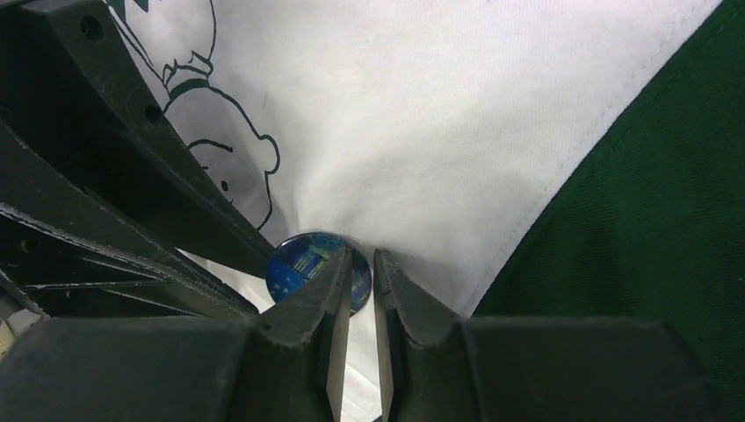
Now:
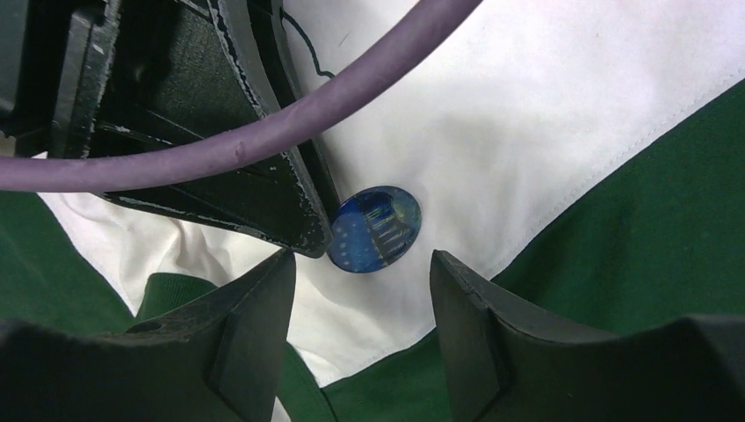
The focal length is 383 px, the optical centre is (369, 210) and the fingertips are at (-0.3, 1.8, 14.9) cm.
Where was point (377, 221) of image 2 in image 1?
[309, 270]
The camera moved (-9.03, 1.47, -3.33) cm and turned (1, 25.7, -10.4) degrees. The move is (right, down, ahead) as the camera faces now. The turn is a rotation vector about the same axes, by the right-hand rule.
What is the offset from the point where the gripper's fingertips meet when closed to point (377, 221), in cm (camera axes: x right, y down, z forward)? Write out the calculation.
Same point in image 1: (309, 270)
Lens distortion: small
Without the rotation = (309, 270) rotated by (-1, -25.7, 10.4) degrees = (91, 258)
Parallax in x = 91 - 377 = -286 px
Pixels from centre = 91 - 369 = -278 px
Depth = (focal length · move right - pixels from centre · move ahead) / parallax = (383 · (-9.03) - (-278) · (-3.33)) / (-286) = (-3458.49 - 925.74) / (-286) = -4384.23 / (-286) = 15.3 cm
Right of the camera = (x - centre x) · depth / focal length = (377 - 369) · 15.3 / 383 = 0.3 cm
Down from the camera = (y - centre y) · depth / focal length = (221 - 210) · 15.3 / 383 = 0.4 cm
From the fingertips = (right, down, depth) - fingertips = (0.3, 0.4, 15.3) - (-0.3, 1.8, 14.9) = (0.6, -1.4, 0.4) cm
If I closed now, would that point be between the fingertips? maybe
